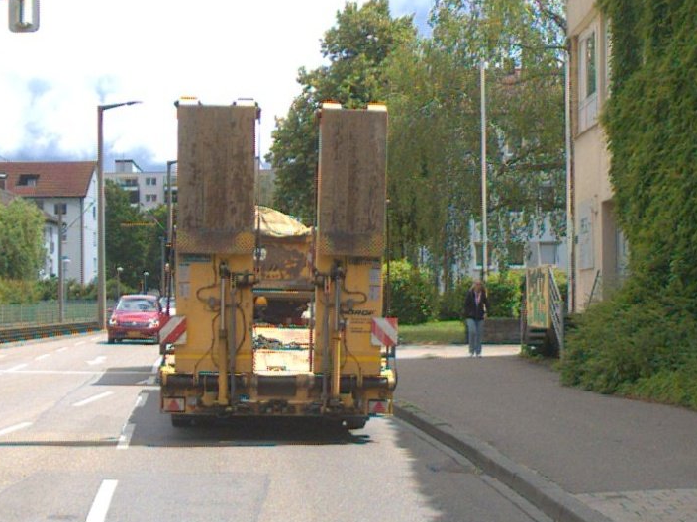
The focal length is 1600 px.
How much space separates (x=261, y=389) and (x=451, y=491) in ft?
13.3

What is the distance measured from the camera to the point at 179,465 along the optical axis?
1513cm

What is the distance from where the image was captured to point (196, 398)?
1677 centimetres

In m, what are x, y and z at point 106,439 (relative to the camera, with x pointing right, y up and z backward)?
(-2.70, -1.90, -17.77)

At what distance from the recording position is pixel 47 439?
17.7 meters

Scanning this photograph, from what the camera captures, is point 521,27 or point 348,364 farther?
point 521,27

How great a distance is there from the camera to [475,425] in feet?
60.5

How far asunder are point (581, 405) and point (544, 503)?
8.33 metres

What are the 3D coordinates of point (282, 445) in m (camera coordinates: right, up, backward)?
(-0.72, -1.91, -17.35)

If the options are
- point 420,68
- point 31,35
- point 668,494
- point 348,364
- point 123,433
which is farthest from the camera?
point 420,68

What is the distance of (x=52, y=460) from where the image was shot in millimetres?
15439

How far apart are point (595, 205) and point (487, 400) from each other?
1300 centimetres

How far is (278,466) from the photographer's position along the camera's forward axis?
1500cm

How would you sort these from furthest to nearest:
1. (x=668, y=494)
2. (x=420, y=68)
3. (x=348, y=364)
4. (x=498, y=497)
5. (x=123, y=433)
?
(x=420, y=68)
(x=123, y=433)
(x=348, y=364)
(x=498, y=497)
(x=668, y=494)

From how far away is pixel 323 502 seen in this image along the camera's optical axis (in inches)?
489

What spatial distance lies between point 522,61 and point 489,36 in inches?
119

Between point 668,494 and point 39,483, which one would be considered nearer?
point 668,494

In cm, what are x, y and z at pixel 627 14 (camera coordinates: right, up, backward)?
(527, 446, -3045)

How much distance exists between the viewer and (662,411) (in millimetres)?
18985

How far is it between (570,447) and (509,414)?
4175 mm

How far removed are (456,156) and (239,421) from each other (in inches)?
1294

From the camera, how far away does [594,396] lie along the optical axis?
72.6 feet
